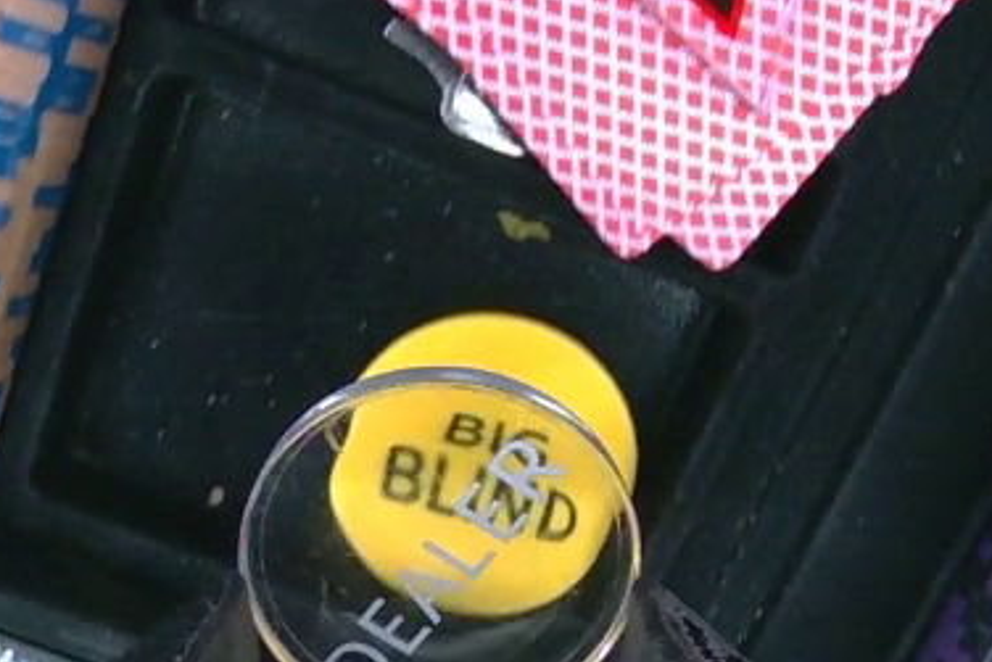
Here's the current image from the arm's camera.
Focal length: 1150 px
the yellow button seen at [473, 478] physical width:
4 centimetres
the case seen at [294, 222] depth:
18 centimetres
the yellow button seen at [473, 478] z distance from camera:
15 centimetres
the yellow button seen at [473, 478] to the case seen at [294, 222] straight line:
6 centimetres
